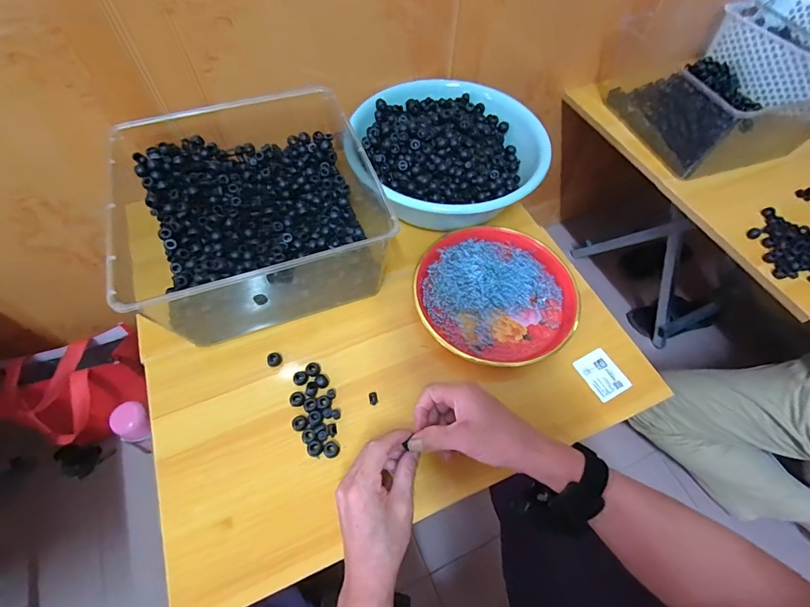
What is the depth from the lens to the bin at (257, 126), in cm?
54.4
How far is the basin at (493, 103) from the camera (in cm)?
63.3
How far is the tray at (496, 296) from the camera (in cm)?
55.9
